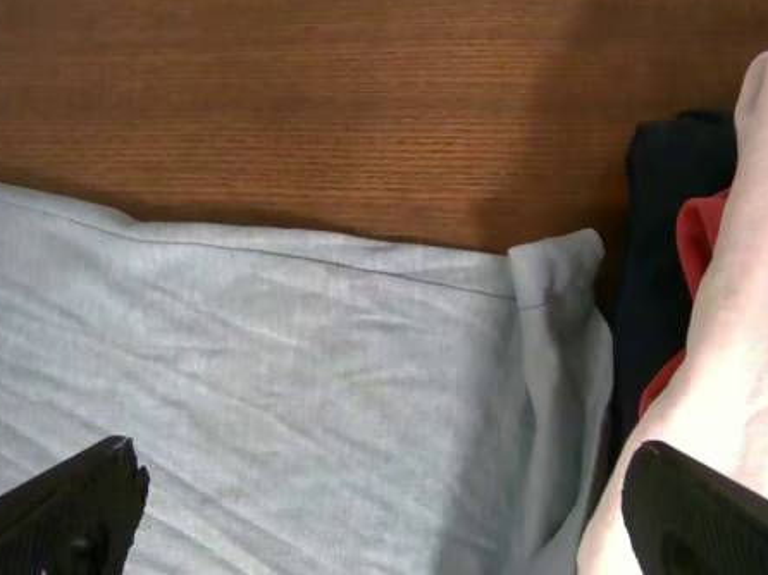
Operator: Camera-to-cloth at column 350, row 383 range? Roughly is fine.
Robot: 0.21 meters.
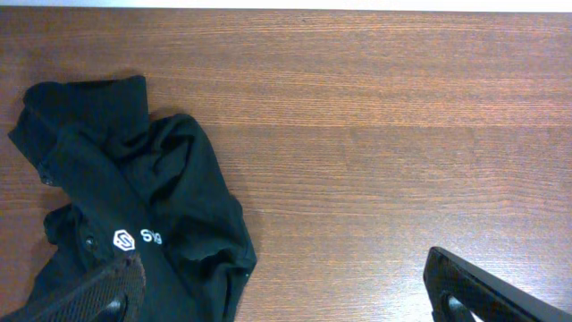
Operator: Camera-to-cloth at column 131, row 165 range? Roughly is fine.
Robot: 0.28 meters.
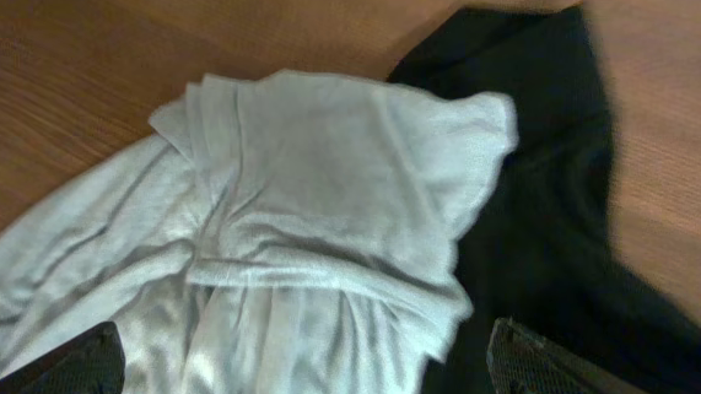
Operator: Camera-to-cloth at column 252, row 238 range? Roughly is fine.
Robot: 0.18 meters.
